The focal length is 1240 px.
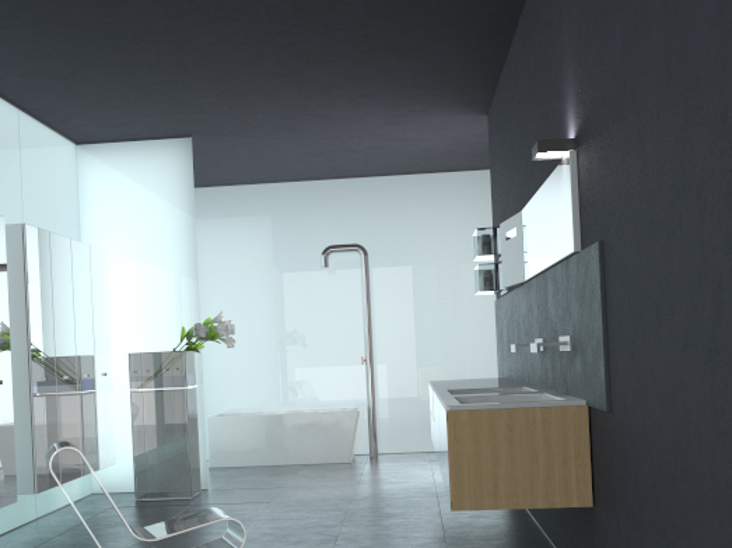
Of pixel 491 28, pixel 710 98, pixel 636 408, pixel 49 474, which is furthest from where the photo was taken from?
pixel 49 474

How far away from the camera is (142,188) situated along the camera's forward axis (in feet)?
43.4

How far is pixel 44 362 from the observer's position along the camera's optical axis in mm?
10255

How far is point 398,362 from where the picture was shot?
55.3ft

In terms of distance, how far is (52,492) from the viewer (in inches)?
456

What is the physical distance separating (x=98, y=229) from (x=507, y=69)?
4972 mm

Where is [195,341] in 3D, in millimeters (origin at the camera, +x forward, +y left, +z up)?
(12363, 1716, -681)

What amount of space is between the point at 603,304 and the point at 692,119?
77.6 inches

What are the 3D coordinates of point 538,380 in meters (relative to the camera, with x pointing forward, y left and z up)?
(8.94, -1.22, -0.77)

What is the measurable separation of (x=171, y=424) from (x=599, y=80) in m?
7.48

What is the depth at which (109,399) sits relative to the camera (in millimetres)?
12470

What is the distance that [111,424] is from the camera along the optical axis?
12460 millimetres

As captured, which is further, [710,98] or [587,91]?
[587,91]

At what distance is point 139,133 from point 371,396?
16.5 feet

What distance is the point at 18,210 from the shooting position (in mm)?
11118

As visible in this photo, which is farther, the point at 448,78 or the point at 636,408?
the point at 448,78

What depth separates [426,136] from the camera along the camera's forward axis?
14.2 metres

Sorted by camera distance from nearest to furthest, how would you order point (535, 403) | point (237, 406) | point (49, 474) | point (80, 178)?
point (535, 403), point (49, 474), point (80, 178), point (237, 406)

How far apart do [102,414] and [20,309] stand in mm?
2481

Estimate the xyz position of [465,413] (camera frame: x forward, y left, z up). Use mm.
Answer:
(6563, -521, -735)

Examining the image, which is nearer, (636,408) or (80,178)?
(636,408)

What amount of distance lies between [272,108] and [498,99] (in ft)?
7.10

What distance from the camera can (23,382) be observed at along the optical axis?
9.90 m
